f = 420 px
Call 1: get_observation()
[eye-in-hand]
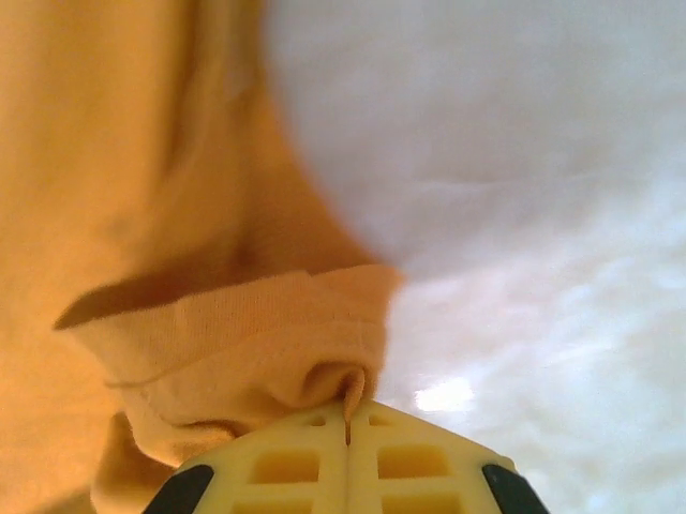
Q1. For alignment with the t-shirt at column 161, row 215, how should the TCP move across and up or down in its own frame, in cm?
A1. left: 5.1, up: 3.4

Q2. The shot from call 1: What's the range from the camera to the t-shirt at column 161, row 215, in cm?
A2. 11.6

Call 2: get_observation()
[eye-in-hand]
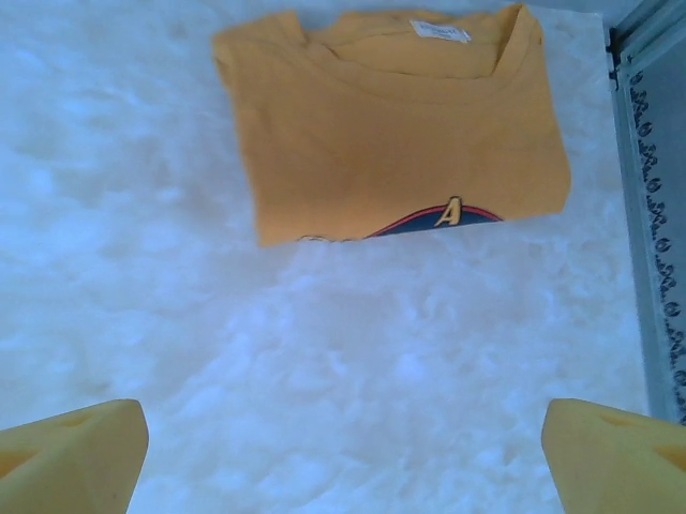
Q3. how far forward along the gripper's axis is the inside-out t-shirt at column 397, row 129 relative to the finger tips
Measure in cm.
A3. 21.1

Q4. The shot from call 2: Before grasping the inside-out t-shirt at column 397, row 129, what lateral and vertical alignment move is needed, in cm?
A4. right: 3.5, up: 3.2

